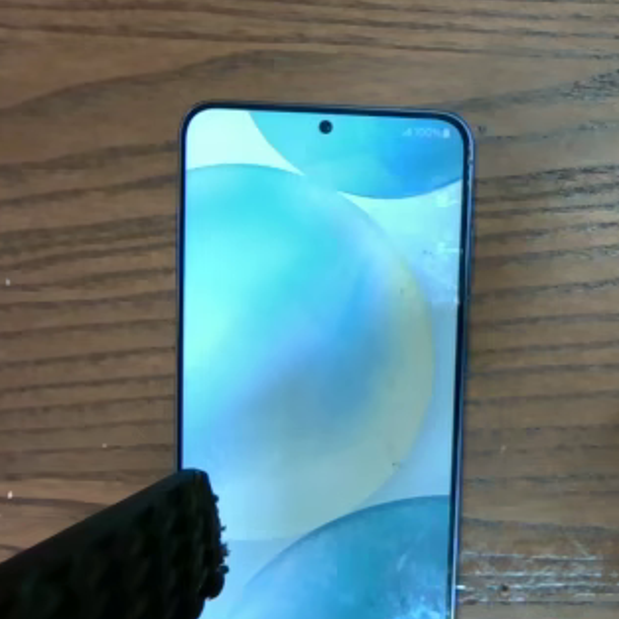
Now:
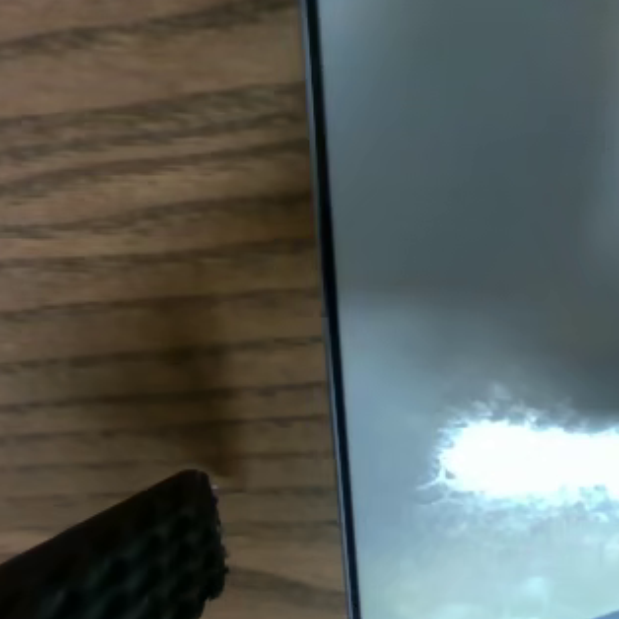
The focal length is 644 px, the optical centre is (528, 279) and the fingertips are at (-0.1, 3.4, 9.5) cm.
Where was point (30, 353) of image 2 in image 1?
[13, 357]
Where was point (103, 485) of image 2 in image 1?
[35, 445]
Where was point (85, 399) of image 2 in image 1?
[37, 385]
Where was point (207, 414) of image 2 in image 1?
[108, 395]
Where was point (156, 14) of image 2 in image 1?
[114, 183]
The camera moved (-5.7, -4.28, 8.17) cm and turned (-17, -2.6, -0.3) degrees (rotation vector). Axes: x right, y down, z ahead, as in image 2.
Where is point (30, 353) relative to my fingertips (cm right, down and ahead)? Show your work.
Match in image 1: (13, 357)
Lens distortion: small
With the camera's turn undone = (13, 357) rotated by (17, 2.6, 0.3) degrees = (55, 162)
Disparity in y = 162 - 353 = -191 px
Pixels from centre = 162 - 279 = -117 px
Depth = (focal length * move down - pixels from centre * move ahead) / disparity = (644 * (-4.28) - (-117) * 8.17) / (-191) = (-2756.32 - (-955.89)) / (-191) = -1800.43 / (-191) = 9.4 cm
Right of the camera = (x - centre x) * depth / focal length = (30 - 528) * 9.4 / 644 = -7.3 cm
Down from the camera = (y - centre y) * depth / focal length = (353 - 279) * 9.4 / 644 = 1.1 cm
From the fingertips = (right, down, depth) - fingertips = (-7.3, 1.1, 9.4) - (-0.1, 3.4, 9.5) = (-7.2, -2.3, -0.1) cm
Between the fingers? no
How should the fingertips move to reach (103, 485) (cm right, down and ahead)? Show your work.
Match in image 1: (35, 445)
Lens distortion: small
With the camera's turn undone = (35, 445) rotated by (17, 2.6, 0.3) degrees = (93, 246)
Disparity in y = 246 - 485 = -239 px
Pixels from centre = 246 - 279 = -33 px
Depth = (focal length * move down - pixels from centre * move ahead) / disparity = (644 * (-4.28) - (-33) * 8.17) / (-239) = (-2756.32 - (-269.61)) / (-239) = -2486.71 / (-239) = 10.4 cm
Right of the camera ≈ -7.0 cm
Down from the camera ≈ 3.4 cm
From the fingertips = (right, down, depth) - fingertips = (-7.0, 3.4, 10.4) - (-0.1, 3.4, 9.5) = (-6.9, 0.0, 0.9) cm
Between the fingers? no
